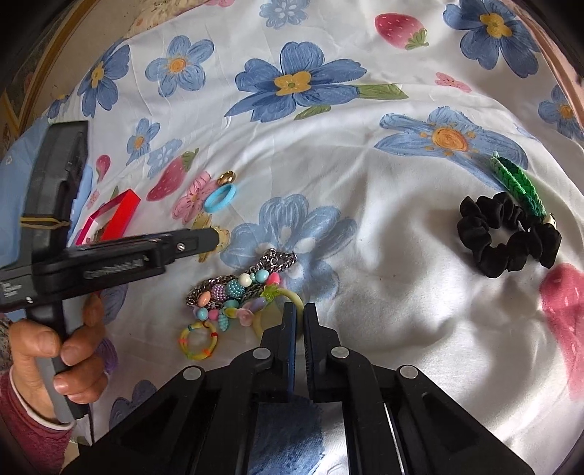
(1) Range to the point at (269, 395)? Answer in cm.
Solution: around 6.5 centimetres
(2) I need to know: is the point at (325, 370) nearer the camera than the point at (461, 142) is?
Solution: yep
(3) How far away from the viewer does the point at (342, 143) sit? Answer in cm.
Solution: around 21.5 centimetres
